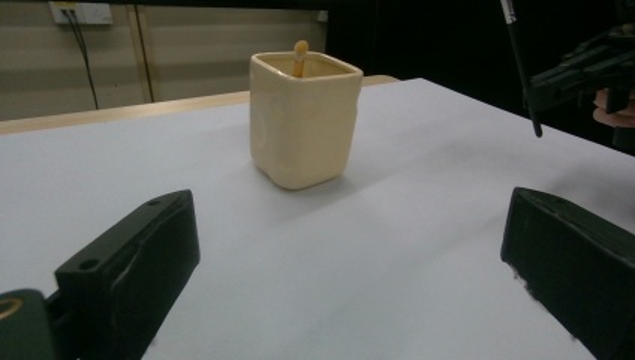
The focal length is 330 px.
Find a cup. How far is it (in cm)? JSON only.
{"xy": [303, 108], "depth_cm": 25.9}
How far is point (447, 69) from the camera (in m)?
1.225
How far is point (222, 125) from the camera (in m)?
0.415
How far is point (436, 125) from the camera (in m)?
0.493
